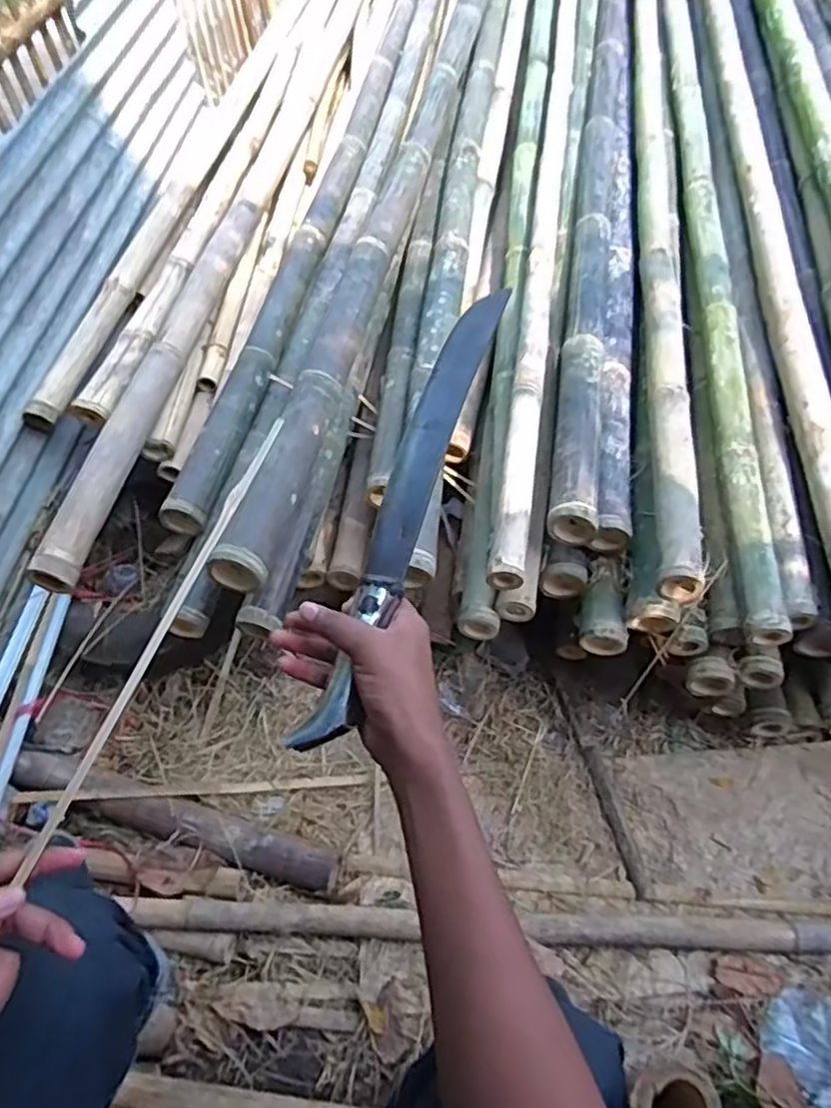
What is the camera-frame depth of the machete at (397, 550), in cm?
53.4
